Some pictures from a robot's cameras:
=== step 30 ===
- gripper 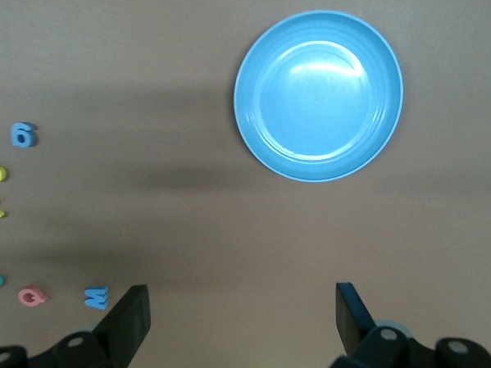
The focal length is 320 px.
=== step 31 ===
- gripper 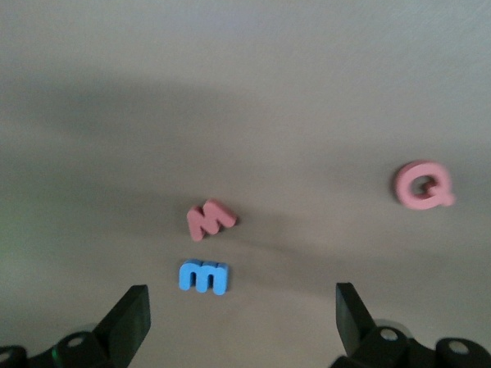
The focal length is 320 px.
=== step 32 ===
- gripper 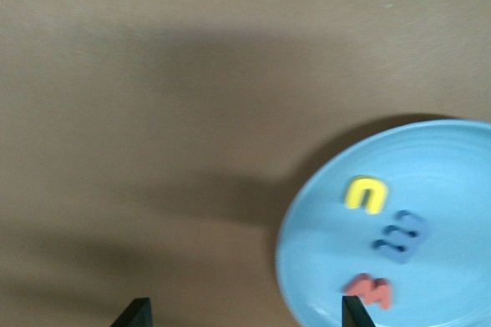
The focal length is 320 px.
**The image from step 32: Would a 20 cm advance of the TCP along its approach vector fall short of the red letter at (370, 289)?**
Nope

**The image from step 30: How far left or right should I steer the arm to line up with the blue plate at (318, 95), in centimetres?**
7.9 cm to the right

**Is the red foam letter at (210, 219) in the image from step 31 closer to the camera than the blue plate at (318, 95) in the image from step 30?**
Yep

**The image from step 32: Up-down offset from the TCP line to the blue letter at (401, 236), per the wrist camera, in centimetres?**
1.6 cm up

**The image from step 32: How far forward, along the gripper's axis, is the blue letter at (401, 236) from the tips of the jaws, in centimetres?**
About 6.2 cm

